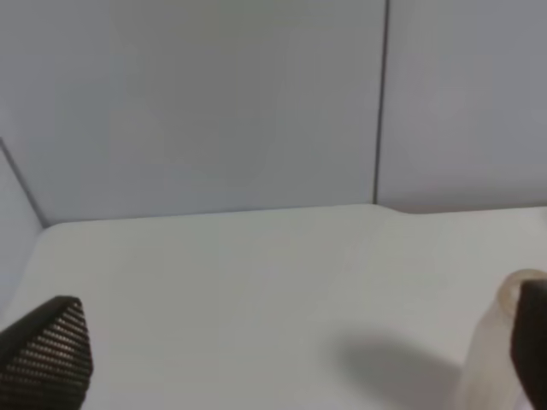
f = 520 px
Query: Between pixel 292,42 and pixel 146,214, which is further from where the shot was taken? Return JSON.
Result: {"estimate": "pixel 146,214"}
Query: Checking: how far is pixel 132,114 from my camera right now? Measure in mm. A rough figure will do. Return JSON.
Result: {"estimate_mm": 546}
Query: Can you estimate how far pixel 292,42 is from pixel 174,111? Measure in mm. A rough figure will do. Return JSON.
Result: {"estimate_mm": 142}
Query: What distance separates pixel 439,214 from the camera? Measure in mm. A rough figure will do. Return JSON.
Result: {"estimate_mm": 600}
